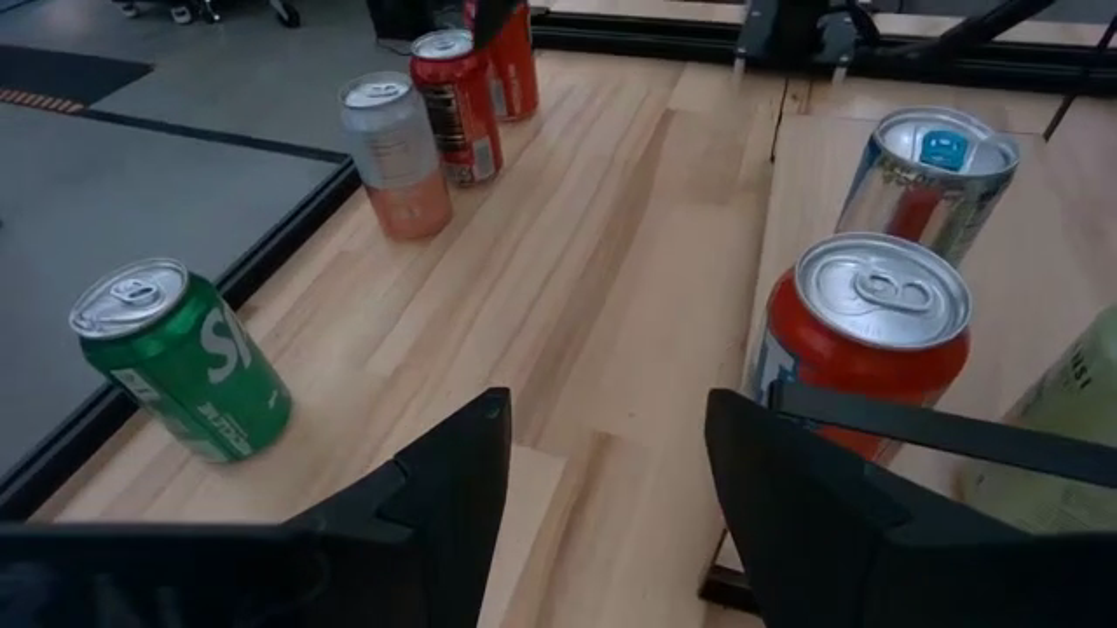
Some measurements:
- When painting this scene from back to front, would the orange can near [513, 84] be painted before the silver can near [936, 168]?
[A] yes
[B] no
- A
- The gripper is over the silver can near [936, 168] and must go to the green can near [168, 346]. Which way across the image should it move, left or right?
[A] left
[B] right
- A
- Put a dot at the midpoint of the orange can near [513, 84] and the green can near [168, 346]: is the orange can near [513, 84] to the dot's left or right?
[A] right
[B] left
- A
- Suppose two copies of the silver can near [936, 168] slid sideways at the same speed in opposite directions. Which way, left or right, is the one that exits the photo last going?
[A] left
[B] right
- A
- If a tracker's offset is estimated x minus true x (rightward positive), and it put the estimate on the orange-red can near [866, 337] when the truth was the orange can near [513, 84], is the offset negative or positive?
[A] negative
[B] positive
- B
